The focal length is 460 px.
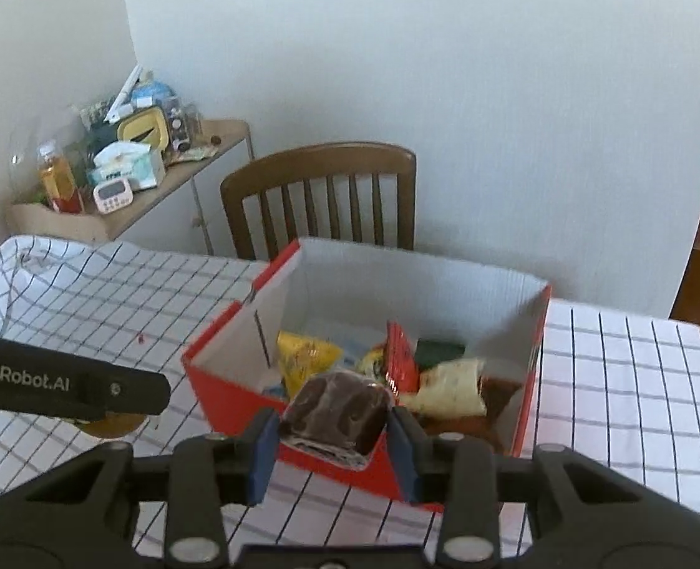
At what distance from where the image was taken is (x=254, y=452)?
9.4 centimetres

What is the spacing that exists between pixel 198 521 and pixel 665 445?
45.8cm

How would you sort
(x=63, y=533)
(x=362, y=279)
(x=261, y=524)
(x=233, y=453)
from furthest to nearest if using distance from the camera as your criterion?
1. (x=362, y=279)
2. (x=261, y=524)
3. (x=233, y=453)
4. (x=63, y=533)

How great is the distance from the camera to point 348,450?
0.133m

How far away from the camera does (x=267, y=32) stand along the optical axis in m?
1.050

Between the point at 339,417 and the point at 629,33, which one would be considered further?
the point at 629,33

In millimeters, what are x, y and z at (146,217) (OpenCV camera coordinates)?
(-404, -137, 856)

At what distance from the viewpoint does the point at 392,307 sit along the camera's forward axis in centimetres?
50.5

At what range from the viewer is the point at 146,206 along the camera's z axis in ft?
2.821

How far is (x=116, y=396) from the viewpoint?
0.125 metres

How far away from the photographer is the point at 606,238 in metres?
1.121

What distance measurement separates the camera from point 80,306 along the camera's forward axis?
2.060ft

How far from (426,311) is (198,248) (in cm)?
72.1

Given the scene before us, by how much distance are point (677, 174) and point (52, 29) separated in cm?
160.1

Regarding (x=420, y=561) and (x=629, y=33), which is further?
(x=629, y=33)

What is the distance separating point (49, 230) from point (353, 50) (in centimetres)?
80.0

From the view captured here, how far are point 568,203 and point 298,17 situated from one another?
82.8 centimetres

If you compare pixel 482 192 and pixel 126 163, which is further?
pixel 482 192

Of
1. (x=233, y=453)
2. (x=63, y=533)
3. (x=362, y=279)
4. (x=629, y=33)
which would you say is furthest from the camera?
(x=629, y=33)

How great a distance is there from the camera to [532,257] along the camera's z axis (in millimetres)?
1224

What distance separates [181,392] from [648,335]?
554 millimetres

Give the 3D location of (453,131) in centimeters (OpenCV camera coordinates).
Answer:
(25.8, -38.0, 108.8)

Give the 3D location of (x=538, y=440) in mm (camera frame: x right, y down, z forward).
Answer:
(176, 142, 387)
